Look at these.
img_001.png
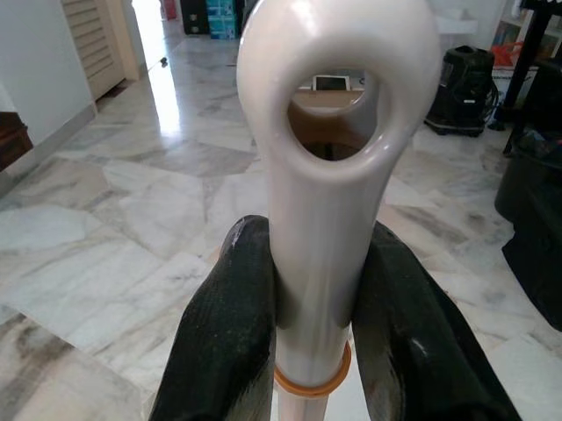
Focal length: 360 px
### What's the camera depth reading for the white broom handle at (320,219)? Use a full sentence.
From the lens, the white broom handle at (320,219) is about 6.3 cm away.

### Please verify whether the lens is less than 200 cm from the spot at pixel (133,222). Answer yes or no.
yes

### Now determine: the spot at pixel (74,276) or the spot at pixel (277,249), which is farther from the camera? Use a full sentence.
Of the spot at pixel (74,276) and the spot at pixel (277,249), the one sitting further away is the spot at pixel (74,276).

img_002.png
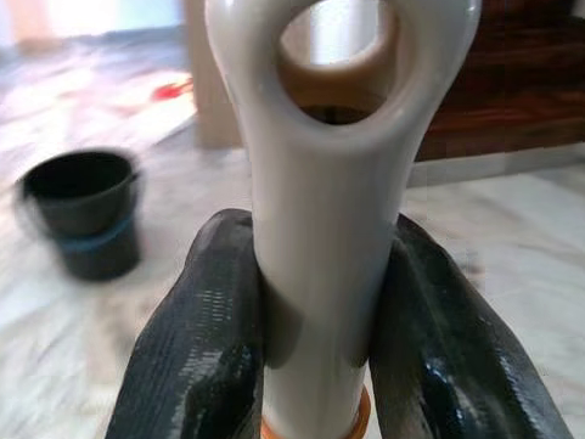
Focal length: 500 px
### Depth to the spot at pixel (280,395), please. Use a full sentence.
The photo places the spot at pixel (280,395) at a depth of 9.2 cm.

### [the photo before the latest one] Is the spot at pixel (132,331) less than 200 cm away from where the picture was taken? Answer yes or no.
yes

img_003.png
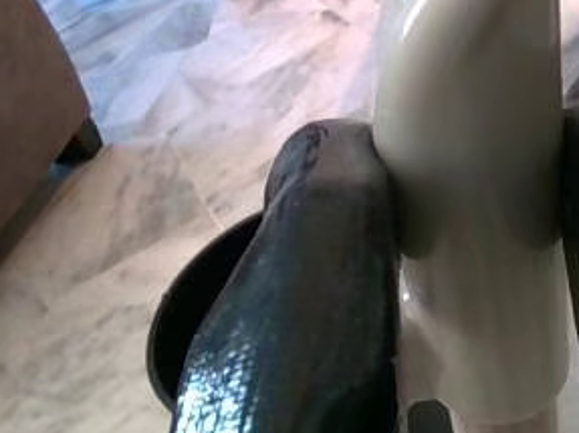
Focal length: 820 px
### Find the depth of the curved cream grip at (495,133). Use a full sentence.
In this image, the depth of the curved cream grip at (495,133) is roughly 8.0 cm.

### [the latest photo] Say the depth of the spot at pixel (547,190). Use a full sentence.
The z-distance from the camera to the spot at pixel (547,190) is 8.9 cm.

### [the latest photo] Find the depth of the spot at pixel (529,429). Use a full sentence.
The spot at pixel (529,429) lies at roughly 12.4 cm from the camera.

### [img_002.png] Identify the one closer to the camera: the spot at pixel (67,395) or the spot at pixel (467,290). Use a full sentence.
For the spot at pixel (67,395) versus the spot at pixel (467,290), closer to the camera is the spot at pixel (467,290).

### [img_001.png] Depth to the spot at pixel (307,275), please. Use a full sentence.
The spot at pixel (307,275) has a depth from the camera of 7.2 cm.

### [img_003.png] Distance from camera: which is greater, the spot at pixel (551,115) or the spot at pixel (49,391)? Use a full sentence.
When the spot at pixel (551,115) and the spot at pixel (49,391) are compared by camera distance, the farther is the spot at pixel (49,391).

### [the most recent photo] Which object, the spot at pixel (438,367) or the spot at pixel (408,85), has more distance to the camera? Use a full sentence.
From the camera's viewpoint, the farther of the spot at pixel (438,367) and the spot at pixel (408,85) is the spot at pixel (438,367).

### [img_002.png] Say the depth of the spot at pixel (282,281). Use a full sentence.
The photo places the spot at pixel (282,281) at a depth of 7.2 cm.

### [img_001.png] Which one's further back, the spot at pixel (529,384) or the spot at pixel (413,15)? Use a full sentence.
Of the spot at pixel (529,384) and the spot at pixel (413,15), the one with the larger depth is the spot at pixel (529,384).

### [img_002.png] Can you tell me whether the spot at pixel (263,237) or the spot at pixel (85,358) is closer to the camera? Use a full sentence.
In the depth comparison of the spot at pixel (263,237) and the spot at pixel (85,358), the closer one is the spot at pixel (263,237).

